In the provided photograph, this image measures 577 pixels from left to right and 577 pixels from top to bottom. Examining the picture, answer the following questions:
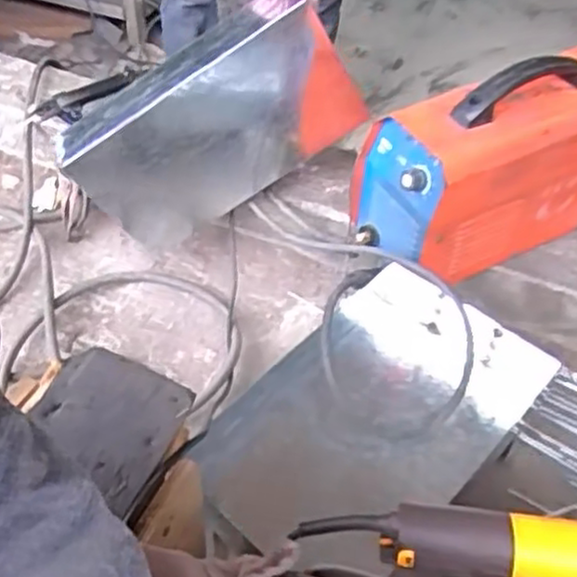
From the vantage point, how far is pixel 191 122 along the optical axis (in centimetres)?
114.6

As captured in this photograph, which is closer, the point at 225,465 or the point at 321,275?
the point at 225,465

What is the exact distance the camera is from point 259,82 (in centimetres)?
104.5

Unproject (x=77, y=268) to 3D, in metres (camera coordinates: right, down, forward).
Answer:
(-0.330, -0.032, 1.092)

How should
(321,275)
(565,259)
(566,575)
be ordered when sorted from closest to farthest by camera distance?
(566,575), (565,259), (321,275)

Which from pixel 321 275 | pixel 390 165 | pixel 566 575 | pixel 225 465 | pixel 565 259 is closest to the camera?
pixel 566 575

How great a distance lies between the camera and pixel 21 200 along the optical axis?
3.800 ft

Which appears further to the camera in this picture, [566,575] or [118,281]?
[118,281]

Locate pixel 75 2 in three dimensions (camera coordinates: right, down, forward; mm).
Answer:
(-593, -801, 1916)

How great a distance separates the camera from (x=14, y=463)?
0.906ft

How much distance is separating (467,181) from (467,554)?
0.389 metres

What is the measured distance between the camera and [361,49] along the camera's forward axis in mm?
1998

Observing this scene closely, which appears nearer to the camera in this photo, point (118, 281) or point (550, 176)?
point (550, 176)

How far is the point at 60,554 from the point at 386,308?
2.244 ft

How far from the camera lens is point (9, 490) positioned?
267 mm

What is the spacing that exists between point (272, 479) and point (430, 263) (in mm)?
314

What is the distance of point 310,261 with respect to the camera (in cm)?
109.5

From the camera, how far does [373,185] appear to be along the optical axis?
2.980 feet

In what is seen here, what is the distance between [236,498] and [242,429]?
0.236 ft

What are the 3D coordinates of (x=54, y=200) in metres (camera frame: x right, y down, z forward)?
(-0.387, -0.146, 1.144)

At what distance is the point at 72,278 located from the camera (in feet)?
3.563

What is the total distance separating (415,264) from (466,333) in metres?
0.099

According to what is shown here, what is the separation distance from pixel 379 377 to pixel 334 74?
40.9 centimetres
